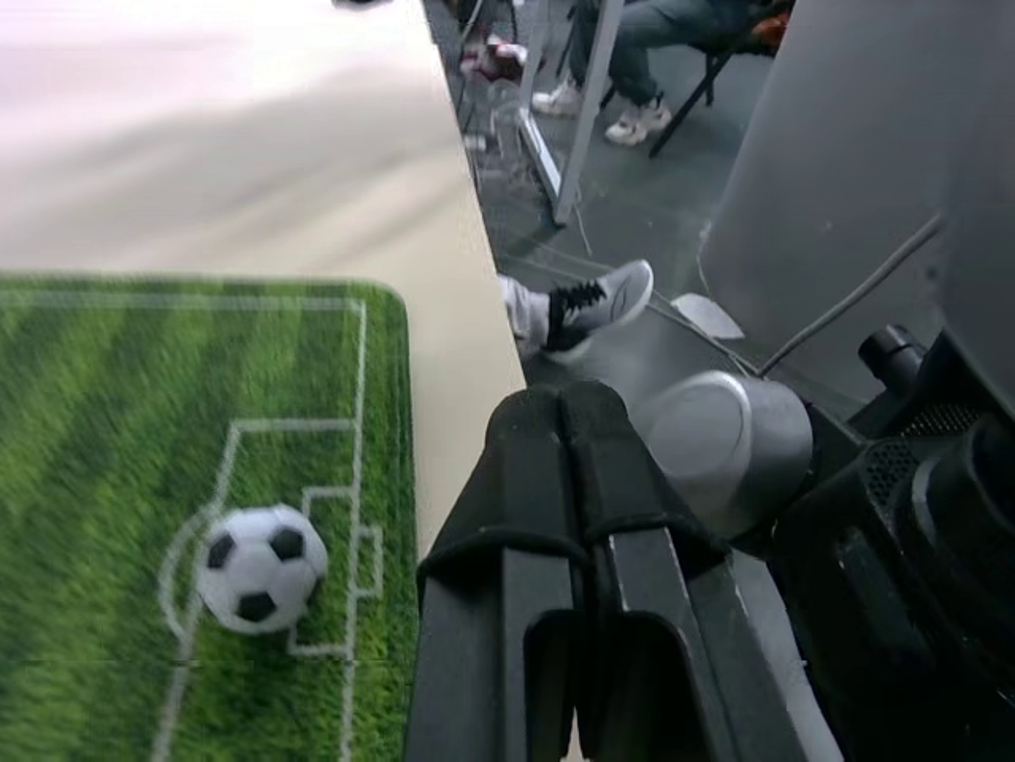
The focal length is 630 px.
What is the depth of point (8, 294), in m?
0.188
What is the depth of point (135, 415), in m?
0.156
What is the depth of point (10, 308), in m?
0.183
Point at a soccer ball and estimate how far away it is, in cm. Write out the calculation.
Location: (262, 556)
Endpoints: (254, 508), (269, 632)
Size in the image = sqrt((269 - 254)**2 + (632 - 508)**2) = 125 px
True size ~ 2.4 cm
Depth = focal length * true size / size in the image = 630 * 2.4 / 125 = 12.1 cm
